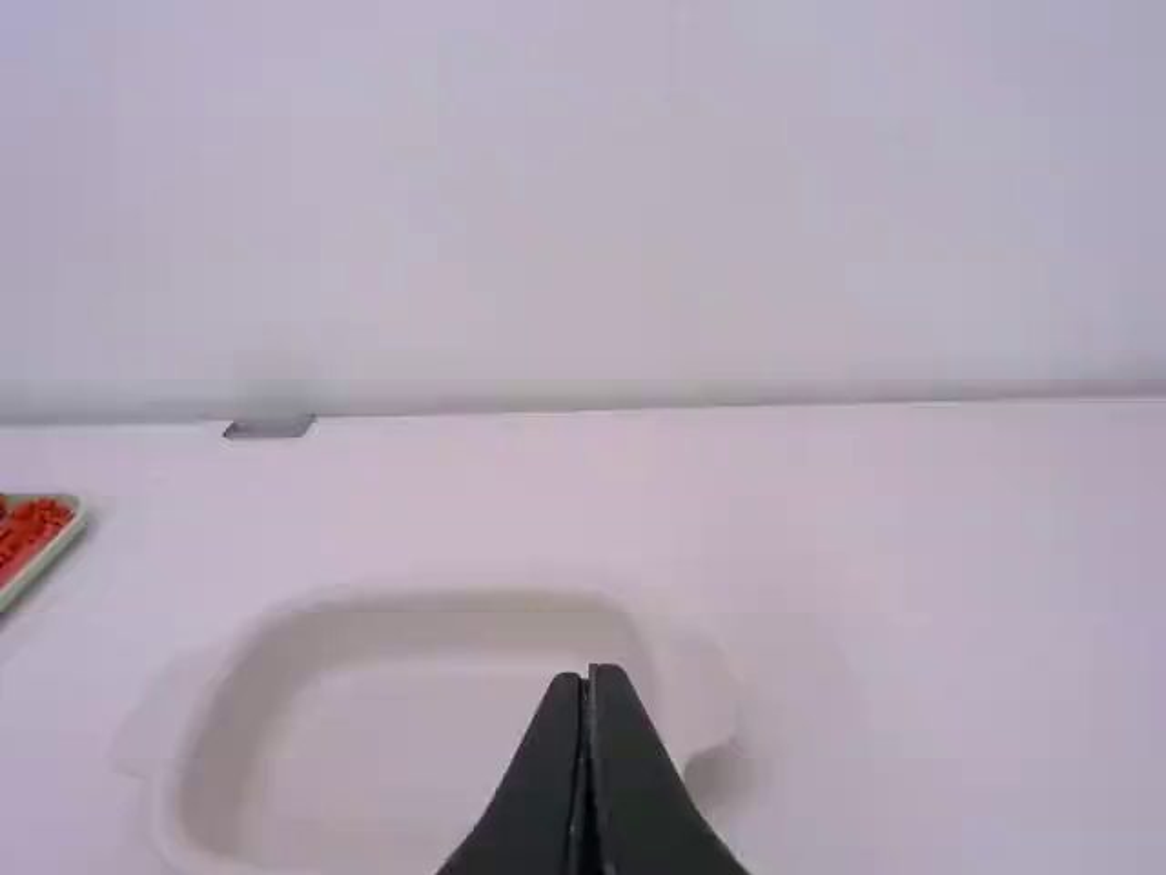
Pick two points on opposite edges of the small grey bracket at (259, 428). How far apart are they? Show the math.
True size ≈ 6.6 cm
Edge pixels: (224, 431), (310, 425)
Apparent size = √((310 - 224)² + (431 - 425)²) = 86 px
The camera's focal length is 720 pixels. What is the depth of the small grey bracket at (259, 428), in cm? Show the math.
Depth = focal length × true size / apparent size = 720 × 6.6 / 86 = 55.3 cm
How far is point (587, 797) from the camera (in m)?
0.07
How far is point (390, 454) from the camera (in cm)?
52.3
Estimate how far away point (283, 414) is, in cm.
59.3
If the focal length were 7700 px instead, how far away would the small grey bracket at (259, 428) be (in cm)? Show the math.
Depth = focal length × true size / apparent size = 7700 × 6.6 / 86 = 590.9 cm
